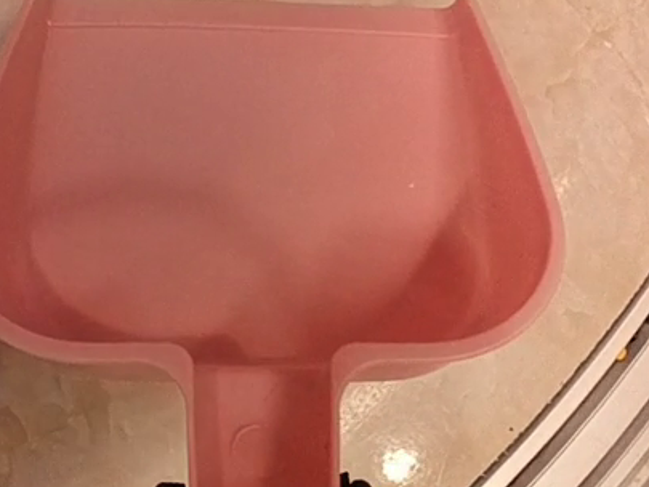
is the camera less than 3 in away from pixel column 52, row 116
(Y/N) N.
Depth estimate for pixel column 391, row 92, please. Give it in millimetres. 159 mm.
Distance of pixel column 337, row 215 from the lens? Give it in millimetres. 147 mm.
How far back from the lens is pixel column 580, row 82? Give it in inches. 8.7 in.
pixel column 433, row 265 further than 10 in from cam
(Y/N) N.
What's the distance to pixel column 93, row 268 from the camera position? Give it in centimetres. 13.2 cm.
